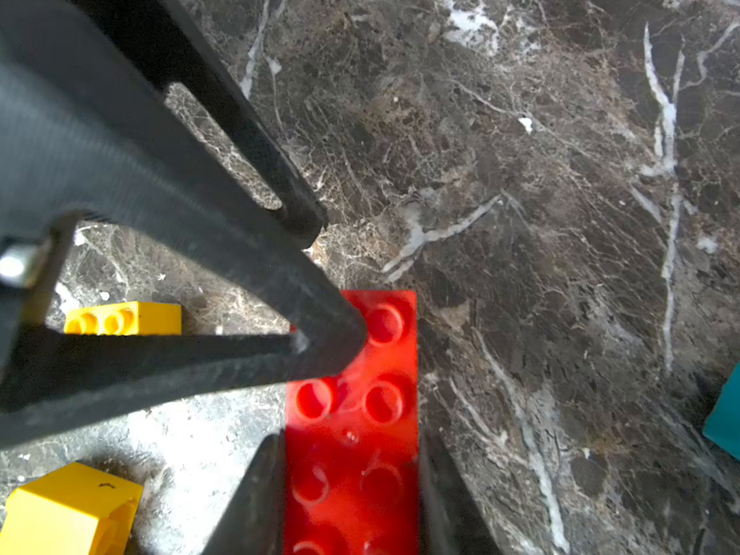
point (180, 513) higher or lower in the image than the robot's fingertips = lower
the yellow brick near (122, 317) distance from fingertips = 11.3 cm
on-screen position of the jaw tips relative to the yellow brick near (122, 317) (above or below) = below
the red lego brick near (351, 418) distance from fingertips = 1.5 cm
